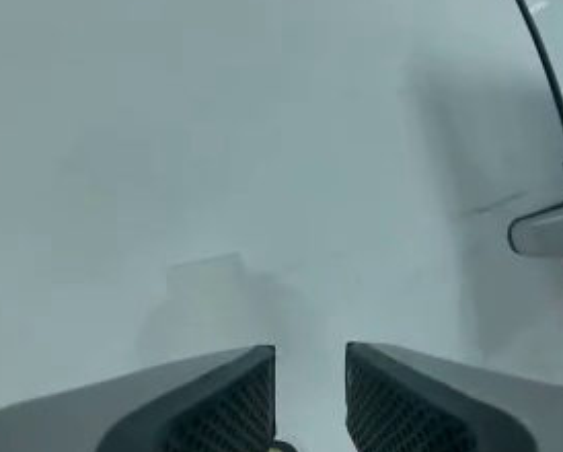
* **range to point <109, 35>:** 544mm
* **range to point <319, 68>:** 666mm
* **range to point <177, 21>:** 583mm
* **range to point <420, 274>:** 707mm
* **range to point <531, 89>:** 911mm
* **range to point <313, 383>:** 621mm
